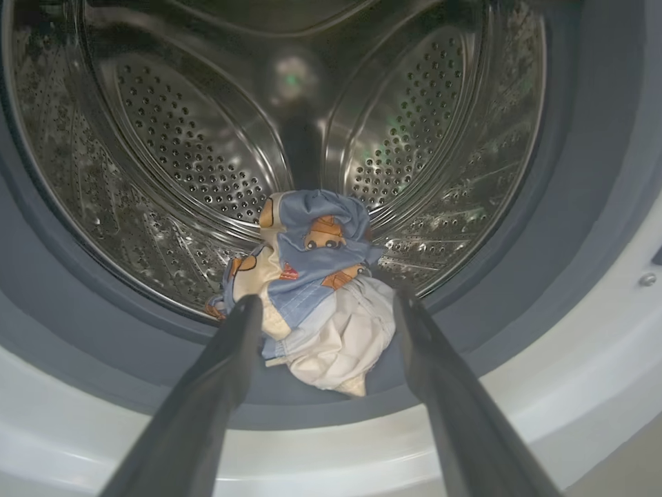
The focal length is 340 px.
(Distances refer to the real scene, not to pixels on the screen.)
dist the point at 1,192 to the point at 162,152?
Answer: 34.6 centimeters
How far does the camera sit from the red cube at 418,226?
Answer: no red cube visible
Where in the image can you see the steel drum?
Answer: 185,139
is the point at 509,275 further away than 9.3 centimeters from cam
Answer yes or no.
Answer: yes
